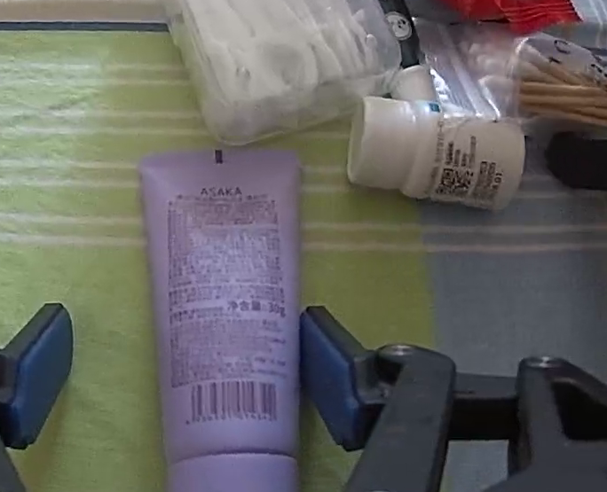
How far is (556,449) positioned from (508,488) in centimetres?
1.0

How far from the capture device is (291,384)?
146 mm

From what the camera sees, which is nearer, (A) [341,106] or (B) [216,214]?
(B) [216,214]

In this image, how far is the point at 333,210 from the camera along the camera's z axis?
186 millimetres

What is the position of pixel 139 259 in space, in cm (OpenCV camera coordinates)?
(-4.3, 0.4, 17.2)

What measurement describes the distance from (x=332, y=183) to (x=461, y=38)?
59 millimetres

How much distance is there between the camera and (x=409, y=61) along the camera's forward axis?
19.5cm

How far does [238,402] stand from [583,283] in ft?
0.37

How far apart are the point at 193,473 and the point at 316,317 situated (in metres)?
0.04

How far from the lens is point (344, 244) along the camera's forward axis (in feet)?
0.60

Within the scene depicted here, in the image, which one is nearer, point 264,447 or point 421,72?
point 264,447

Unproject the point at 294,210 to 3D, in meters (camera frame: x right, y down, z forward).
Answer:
(-0.002, -0.009, 0.171)

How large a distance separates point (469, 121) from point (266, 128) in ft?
0.18

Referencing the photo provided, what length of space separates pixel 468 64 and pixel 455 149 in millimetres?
27

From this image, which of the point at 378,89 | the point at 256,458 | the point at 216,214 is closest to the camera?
the point at 256,458

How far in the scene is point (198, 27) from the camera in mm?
171

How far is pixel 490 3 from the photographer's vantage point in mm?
180

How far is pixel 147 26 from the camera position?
196 mm

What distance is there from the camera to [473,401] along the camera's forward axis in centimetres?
9.6

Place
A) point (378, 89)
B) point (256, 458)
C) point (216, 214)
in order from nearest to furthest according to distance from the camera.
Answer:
point (256, 458), point (216, 214), point (378, 89)

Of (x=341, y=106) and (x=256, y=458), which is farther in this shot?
(x=341, y=106)

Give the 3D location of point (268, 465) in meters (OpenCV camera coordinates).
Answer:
(-0.006, 0.048, 0.138)

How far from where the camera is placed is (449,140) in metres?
0.17
